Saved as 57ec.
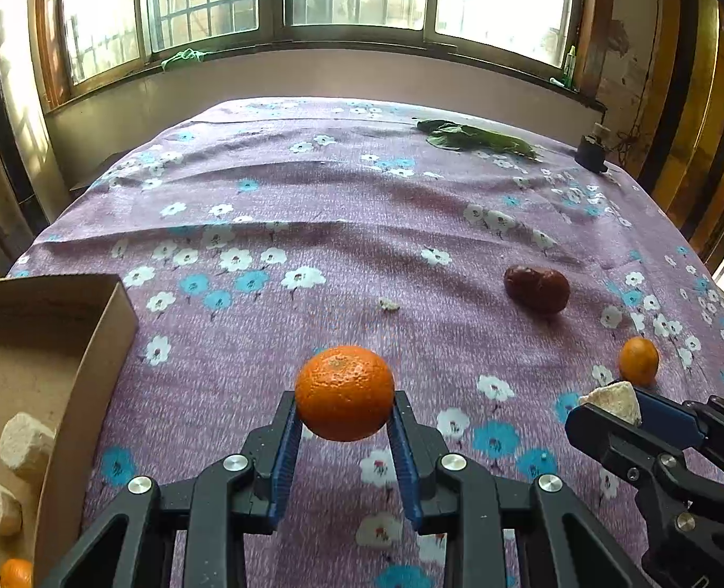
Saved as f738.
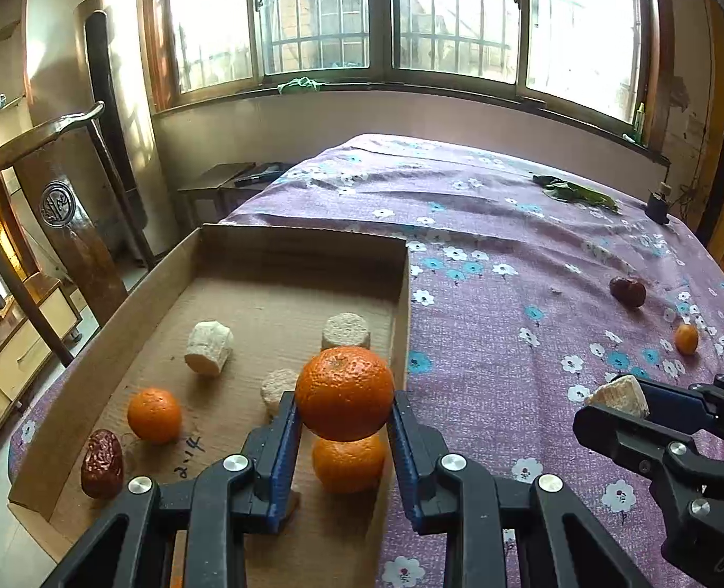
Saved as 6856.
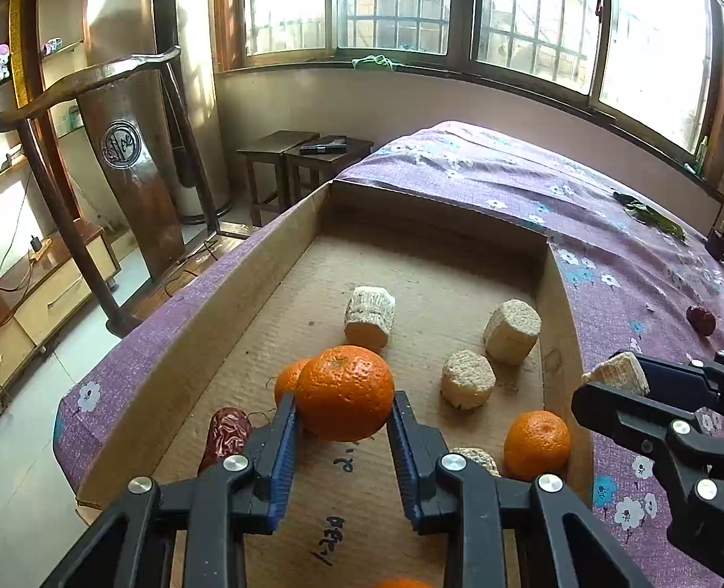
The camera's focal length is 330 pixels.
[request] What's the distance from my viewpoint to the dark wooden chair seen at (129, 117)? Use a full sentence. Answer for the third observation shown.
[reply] The distance between the lens and the dark wooden chair seen at (129, 117) is 47.2 cm.
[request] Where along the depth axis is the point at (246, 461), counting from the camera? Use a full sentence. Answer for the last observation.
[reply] Measured from the camera, the point at (246, 461) is 7.4 cm away.
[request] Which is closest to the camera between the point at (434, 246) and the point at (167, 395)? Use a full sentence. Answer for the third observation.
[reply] Measured from the camera, the closer of the point at (434, 246) and the point at (167, 395) is the point at (167, 395).
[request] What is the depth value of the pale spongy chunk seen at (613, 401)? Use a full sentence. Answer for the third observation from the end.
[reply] Looking through the camera, the pale spongy chunk seen at (613, 401) is about 9.5 cm away.
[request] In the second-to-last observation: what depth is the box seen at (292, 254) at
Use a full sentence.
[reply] The distance between the lens and the box seen at (292, 254) is 29.6 cm.
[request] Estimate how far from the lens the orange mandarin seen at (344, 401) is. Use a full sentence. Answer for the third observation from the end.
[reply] The distance from the camera to the orange mandarin seen at (344, 401) comes out to 10.0 cm.
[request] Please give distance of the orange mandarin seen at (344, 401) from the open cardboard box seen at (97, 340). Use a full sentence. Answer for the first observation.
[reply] Between the orange mandarin seen at (344, 401) and the open cardboard box seen at (97, 340), the distance is 13.1 cm.
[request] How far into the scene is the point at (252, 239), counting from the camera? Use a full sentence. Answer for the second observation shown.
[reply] Looking through the camera, the point at (252, 239) is about 29.3 cm away.
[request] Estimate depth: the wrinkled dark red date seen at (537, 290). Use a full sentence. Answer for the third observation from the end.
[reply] The distance from the camera to the wrinkled dark red date seen at (537, 290) is 18.9 cm.
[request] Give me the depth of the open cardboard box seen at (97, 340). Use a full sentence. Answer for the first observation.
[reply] The open cardboard box seen at (97, 340) appears at a camera distance of 12.3 cm.
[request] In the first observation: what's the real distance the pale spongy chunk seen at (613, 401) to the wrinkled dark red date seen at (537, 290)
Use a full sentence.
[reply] A straight line from the pale spongy chunk seen at (613, 401) to the wrinkled dark red date seen at (537, 290) would be 10.5 cm long.
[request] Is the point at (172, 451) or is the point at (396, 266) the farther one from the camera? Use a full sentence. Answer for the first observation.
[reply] Between the point at (172, 451) and the point at (396, 266), the one lying at greater depth is the point at (396, 266).
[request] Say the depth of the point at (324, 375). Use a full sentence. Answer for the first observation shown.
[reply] Seen from the camera, the point at (324, 375) lies at a depth of 10.5 cm.
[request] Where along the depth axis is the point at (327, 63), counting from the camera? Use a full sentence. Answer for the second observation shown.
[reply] The distance from the camera to the point at (327, 63) is 136.5 cm.
